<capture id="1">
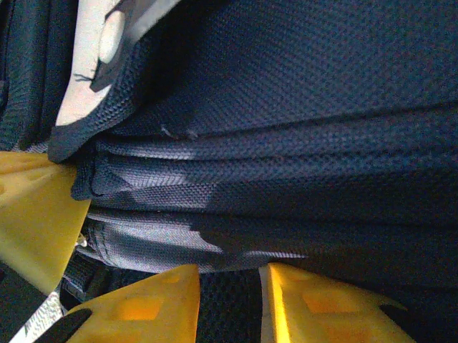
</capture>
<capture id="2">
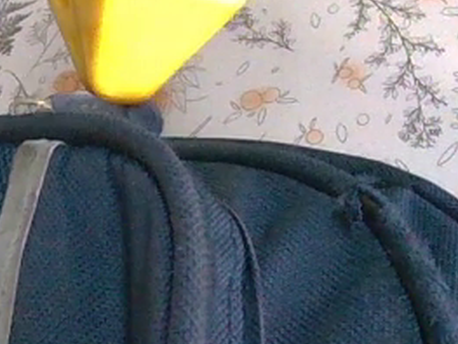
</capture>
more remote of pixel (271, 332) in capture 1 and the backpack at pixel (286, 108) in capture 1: Pixel (271, 332) in capture 1
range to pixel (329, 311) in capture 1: 68 mm
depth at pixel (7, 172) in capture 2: 125 mm
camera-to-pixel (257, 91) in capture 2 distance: 345 mm
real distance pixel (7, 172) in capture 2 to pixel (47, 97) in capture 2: 278 mm
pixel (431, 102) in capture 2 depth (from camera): 310 mm
